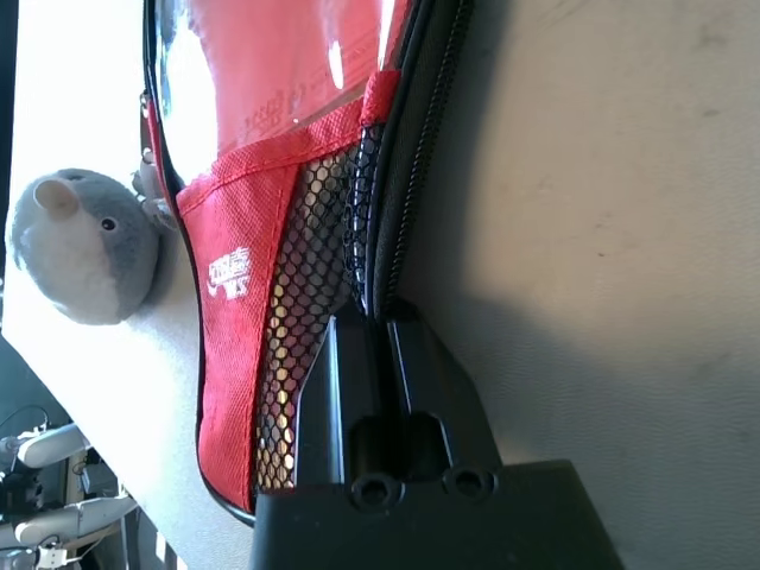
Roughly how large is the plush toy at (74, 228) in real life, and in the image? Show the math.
Real size ~ 8.6 cm
Endpoints: (31, 182), (142, 302)
Apparent size = sqrt((142 - 31)**2 + (302 - 182)**2) = 163 px
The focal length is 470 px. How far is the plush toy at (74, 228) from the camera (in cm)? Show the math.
Distance = focal length * real size / apparent size = 470 * 8.6 / 163 = 24.8 cm
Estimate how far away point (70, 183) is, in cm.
24.5
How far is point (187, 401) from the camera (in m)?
0.266
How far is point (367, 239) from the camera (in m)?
0.122
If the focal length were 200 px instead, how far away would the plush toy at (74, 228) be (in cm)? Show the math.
Distance = focal length * real size / apparent size = 200 * 8.6 / 163 = 10.6 cm
